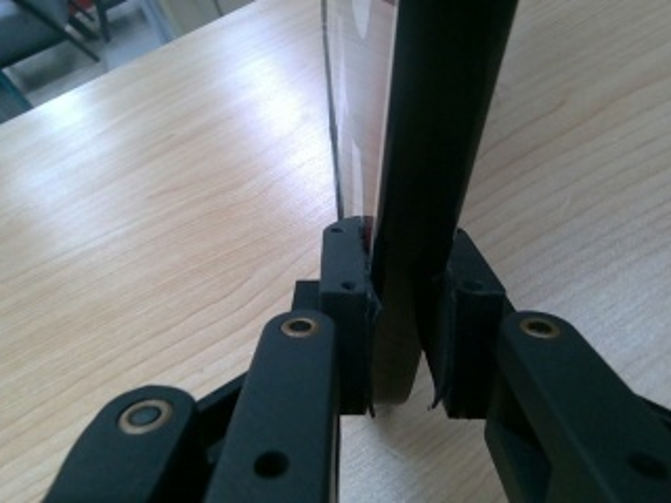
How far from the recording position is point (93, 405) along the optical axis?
0.163 metres

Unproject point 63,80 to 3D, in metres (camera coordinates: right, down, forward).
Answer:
(-1.619, -1.021, 2.716)

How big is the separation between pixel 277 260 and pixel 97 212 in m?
0.131

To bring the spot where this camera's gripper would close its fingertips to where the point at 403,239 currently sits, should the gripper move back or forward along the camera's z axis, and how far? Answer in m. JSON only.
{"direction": "back", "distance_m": 0.032}

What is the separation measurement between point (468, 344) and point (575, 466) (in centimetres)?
2.9

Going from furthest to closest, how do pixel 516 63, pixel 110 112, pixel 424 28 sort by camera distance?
pixel 110 112, pixel 516 63, pixel 424 28

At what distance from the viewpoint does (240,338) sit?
16.3 cm

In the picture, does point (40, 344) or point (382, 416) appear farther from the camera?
point (40, 344)

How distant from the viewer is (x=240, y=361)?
156 mm

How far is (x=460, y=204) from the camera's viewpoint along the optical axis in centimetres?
7.6

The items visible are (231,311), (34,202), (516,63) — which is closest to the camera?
(231,311)

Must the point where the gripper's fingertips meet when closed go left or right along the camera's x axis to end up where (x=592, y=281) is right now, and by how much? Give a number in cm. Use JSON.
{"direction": "right", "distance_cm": 6.6}

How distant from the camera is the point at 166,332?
176 millimetres

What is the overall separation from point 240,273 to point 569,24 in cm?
21.7

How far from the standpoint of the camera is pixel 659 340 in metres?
0.119

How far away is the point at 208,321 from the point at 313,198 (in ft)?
0.232

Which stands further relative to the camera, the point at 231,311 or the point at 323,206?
the point at 323,206

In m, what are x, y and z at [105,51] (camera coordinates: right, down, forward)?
(-1.430, -1.250, 2.836)

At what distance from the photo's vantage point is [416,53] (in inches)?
2.37

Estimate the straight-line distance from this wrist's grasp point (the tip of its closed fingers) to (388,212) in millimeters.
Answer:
38

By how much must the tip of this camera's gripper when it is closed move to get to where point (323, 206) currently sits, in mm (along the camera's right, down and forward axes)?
(-18, -26, 87)

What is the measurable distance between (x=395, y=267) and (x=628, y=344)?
0.081m

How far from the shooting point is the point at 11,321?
0.210m

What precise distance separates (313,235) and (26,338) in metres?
0.133

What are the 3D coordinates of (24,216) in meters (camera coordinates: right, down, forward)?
(-0.188, -0.021, 0.276)

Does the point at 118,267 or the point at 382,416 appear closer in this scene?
the point at 382,416

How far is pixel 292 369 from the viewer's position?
65mm
